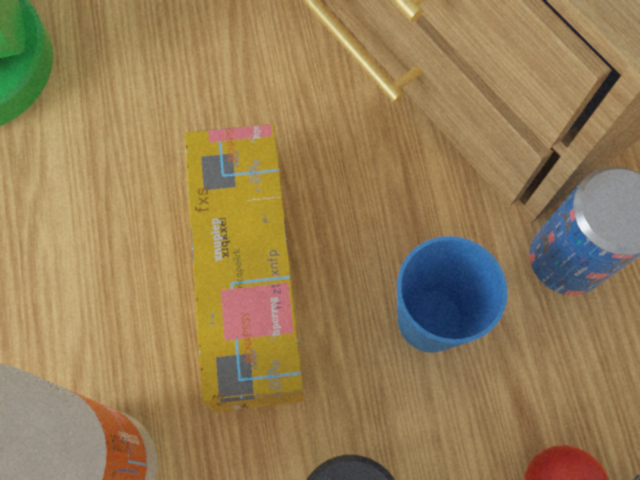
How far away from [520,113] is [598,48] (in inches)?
3.79

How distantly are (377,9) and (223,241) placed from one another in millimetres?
231

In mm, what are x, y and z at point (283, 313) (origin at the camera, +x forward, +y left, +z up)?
(551, 27, -53)

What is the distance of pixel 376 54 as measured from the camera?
0.677 meters

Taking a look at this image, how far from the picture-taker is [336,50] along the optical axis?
2.306 ft

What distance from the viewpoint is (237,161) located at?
1.930 ft

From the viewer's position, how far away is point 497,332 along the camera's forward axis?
62.1cm

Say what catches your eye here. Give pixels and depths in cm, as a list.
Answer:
- box (241, 270): 56.1 cm

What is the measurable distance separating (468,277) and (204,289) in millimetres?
199

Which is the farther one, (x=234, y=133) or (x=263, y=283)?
(x=234, y=133)

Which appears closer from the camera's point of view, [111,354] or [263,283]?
[263,283]

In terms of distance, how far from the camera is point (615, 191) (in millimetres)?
530

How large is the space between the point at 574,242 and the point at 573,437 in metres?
0.163

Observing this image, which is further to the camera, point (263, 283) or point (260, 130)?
point (260, 130)

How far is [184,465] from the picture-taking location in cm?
58.5

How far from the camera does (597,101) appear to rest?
0.515 metres

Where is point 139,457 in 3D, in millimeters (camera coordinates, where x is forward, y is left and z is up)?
(523, 125, -150)

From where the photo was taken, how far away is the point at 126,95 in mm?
686
